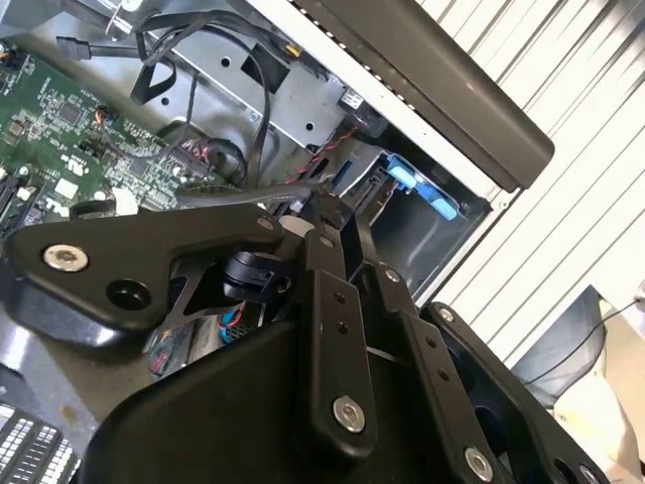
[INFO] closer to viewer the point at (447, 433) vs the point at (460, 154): point at (447, 433)
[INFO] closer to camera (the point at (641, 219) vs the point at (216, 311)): point at (216, 311)
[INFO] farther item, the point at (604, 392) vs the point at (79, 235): point at (604, 392)
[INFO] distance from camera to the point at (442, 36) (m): 0.182
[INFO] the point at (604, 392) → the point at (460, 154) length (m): 0.762
